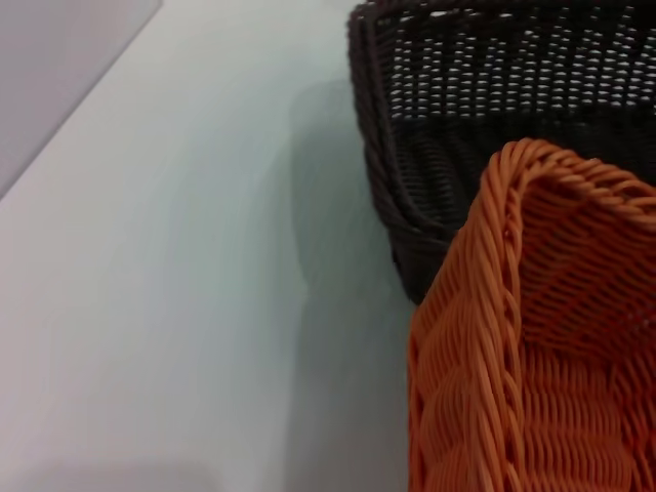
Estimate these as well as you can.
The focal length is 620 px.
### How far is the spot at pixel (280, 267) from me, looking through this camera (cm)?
Around 40.7 centimetres

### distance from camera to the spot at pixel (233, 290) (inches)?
Around 15.6 inches

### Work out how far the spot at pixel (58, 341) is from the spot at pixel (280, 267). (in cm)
Around 14.0 centimetres

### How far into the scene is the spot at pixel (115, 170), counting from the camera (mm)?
Around 453 millimetres

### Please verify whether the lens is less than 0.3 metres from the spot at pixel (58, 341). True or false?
False

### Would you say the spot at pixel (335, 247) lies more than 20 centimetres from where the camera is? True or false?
True

